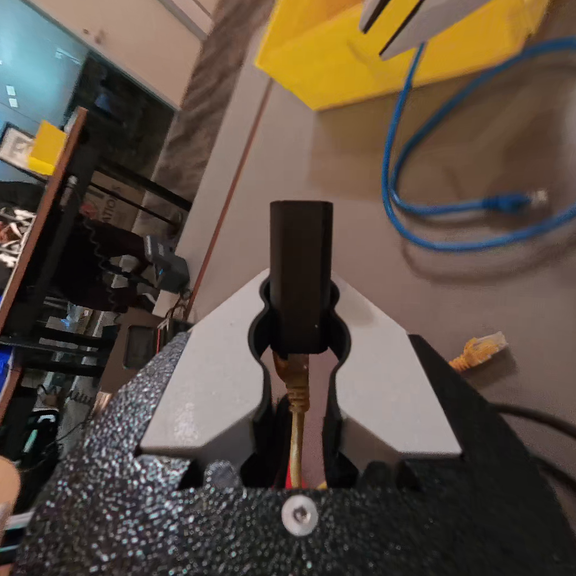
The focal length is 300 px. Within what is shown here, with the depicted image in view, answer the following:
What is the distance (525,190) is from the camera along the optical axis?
0.226 metres

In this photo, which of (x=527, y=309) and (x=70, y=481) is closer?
(x=70, y=481)

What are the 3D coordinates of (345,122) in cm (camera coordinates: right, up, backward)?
(7.5, 21.4, -40.7)

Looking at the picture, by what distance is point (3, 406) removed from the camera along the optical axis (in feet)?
4.484

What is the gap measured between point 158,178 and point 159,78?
112.9 cm

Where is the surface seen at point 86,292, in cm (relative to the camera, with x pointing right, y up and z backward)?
(-120.1, -3.6, -185.1)

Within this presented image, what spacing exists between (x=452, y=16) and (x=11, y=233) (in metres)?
2.217

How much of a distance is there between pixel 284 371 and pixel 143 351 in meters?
0.445

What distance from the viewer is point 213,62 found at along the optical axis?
3399 mm

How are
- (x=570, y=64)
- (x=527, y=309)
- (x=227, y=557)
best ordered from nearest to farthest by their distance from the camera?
(x=227, y=557) < (x=527, y=309) < (x=570, y=64)

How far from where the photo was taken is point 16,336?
1.400 meters

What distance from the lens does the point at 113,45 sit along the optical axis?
337.7cm

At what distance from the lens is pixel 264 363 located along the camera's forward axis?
369mm

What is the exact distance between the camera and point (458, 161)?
0.898 feet

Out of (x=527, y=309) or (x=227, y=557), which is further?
(x=527, y=309)

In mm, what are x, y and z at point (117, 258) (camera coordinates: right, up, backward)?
(-1443, 237, -2642)

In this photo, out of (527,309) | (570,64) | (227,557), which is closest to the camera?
(227,557)

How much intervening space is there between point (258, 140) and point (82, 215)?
1.335 m

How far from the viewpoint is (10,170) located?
117.16 inches

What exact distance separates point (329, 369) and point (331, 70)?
0.337 meters

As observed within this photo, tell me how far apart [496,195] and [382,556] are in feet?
0.893

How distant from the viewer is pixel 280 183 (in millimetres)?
474
